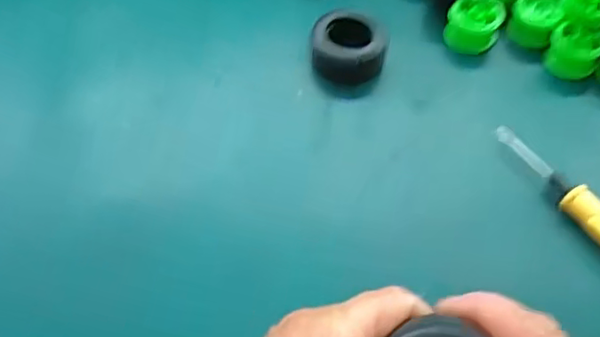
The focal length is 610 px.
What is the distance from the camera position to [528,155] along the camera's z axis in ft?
1.13

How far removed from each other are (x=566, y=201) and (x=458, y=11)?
0.488 feet

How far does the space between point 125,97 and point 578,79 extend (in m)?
0.29

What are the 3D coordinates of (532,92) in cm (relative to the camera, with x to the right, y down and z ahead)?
(15.5, -5.1, 39.3)

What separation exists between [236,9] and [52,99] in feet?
0.45

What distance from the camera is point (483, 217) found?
337mm

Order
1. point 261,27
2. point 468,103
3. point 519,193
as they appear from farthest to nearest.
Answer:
1. point 261,27
2. point 468,103
3. point 519,193

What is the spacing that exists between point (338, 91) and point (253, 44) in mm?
69

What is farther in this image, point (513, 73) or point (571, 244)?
point (513, 73)

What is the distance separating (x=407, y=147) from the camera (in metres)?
0.36

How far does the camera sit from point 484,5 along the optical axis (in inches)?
15.68

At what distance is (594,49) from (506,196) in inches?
4.92

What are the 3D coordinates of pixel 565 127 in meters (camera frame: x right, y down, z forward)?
(0.170, -0.026, 0.376)

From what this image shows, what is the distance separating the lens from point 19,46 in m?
0.42

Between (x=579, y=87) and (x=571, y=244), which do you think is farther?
(x=579, y=87)

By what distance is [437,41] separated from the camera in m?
0.42

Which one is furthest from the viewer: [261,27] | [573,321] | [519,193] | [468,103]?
[261,27]

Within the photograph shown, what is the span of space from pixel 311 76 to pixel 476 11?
119 millimetres

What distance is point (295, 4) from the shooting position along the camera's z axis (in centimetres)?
44.5

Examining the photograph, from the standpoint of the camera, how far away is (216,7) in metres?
0.45

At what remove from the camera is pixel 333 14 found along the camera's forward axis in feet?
1.30

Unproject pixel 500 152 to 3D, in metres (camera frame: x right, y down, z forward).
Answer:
(0.120, -0.010, 0.354)

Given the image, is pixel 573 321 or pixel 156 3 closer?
pixel 573 321
